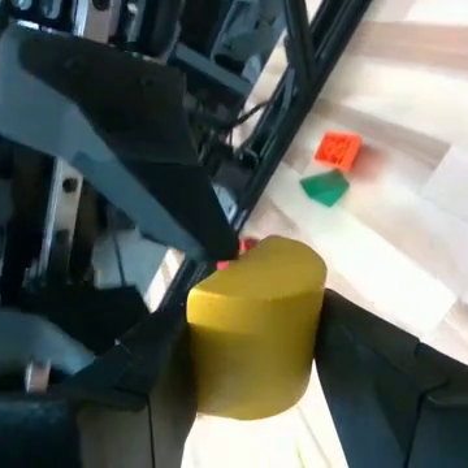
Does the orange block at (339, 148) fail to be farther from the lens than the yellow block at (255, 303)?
no

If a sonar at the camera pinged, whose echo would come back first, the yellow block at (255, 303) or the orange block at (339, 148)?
the yellow block

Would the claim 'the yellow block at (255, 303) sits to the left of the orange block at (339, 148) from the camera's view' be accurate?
yes

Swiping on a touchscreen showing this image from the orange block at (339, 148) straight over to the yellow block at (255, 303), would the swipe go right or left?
left

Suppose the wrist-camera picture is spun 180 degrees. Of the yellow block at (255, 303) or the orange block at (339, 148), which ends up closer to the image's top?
the yellow block

